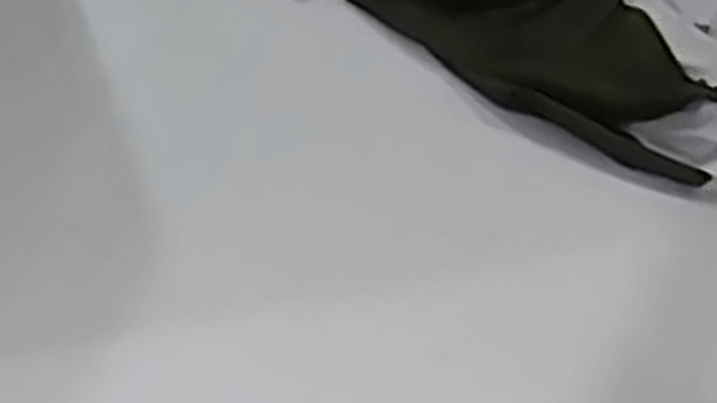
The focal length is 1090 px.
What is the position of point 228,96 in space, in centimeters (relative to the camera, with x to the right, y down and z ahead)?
(-10.8, -8.7, 89.6)

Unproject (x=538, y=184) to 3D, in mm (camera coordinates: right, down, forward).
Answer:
(138, -14, 855)

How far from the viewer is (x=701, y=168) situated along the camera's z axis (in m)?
0.843

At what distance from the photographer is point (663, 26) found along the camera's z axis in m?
0.942

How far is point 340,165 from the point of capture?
34.71 inches

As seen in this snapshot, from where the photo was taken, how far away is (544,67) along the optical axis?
2.890ft

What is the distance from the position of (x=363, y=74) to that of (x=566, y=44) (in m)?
0.164

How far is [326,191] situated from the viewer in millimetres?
879

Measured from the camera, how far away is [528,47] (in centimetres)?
89.0

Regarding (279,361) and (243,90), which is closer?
(279,361)

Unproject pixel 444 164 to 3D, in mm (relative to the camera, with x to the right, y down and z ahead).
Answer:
(68, -29, 871)

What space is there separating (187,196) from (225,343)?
0.128 meters

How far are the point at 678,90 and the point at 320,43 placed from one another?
0.943 feet

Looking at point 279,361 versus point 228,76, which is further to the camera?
point 228,76

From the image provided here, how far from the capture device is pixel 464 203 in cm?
86.4

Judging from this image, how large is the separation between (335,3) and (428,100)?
0.126 metres

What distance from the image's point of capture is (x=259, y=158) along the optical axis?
0.884 m

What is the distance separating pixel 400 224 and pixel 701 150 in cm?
23.3

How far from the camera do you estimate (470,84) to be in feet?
2.904

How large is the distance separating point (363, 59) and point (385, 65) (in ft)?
0.063
